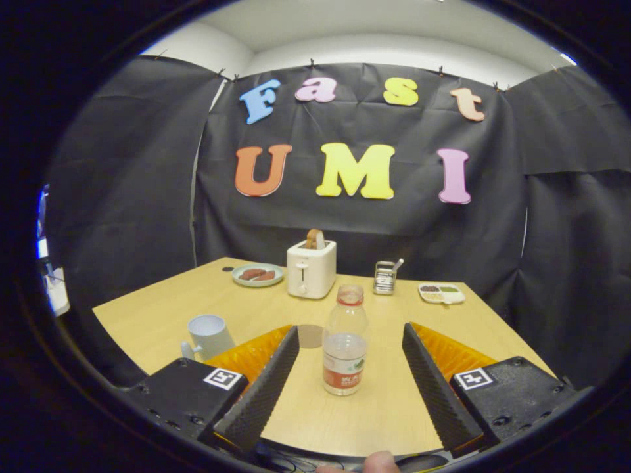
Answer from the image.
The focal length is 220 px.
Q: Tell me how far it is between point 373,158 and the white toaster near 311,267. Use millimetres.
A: 639 mm
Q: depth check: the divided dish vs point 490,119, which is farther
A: point 490,119
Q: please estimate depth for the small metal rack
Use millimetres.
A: 645 mm
